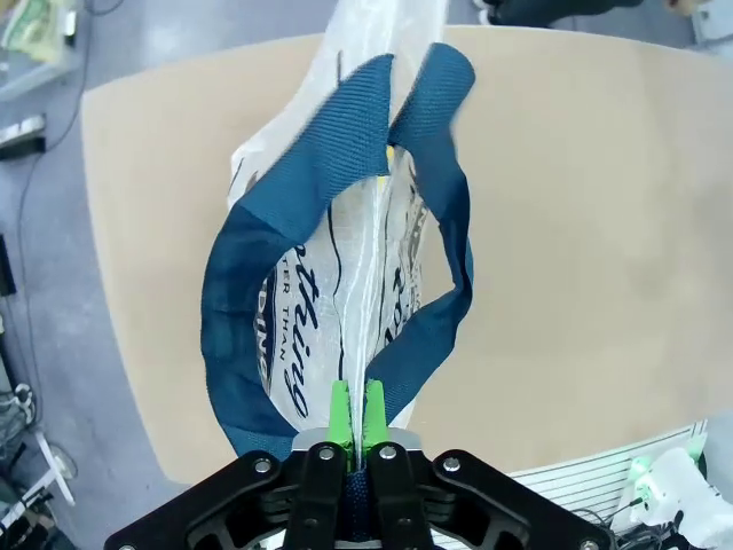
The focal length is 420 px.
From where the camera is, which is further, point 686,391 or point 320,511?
point 686,391

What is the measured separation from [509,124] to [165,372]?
539 mm

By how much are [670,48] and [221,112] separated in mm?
645

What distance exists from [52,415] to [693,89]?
7.947 ft

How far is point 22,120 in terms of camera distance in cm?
124.4

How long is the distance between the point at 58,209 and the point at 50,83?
54.0 cm

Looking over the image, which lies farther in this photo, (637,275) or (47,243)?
(47,243)

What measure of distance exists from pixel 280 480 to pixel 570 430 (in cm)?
56.1

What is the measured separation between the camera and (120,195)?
0.465 metres

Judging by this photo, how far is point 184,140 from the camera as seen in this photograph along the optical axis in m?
0.455

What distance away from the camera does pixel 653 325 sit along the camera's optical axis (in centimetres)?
49.3

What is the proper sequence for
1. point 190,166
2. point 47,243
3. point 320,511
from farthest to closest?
1. point 47,243
2. point 190,166
3. point 320,511

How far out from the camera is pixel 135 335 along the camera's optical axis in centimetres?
49.9

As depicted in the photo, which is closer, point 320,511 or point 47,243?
point 320,511

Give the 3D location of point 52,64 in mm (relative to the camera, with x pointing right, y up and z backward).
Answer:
(-1152, 827, -1102)

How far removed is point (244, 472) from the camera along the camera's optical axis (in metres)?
0.092

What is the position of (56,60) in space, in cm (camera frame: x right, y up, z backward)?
(-113.6, 84.5, -110.6)

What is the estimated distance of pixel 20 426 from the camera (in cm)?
145.3

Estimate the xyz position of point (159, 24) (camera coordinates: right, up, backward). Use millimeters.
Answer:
(-716, 939, -1179)

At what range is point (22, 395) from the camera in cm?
149.5

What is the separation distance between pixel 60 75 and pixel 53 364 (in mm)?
1238

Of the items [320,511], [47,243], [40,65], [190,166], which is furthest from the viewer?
[47,243]

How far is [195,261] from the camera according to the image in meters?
0.482
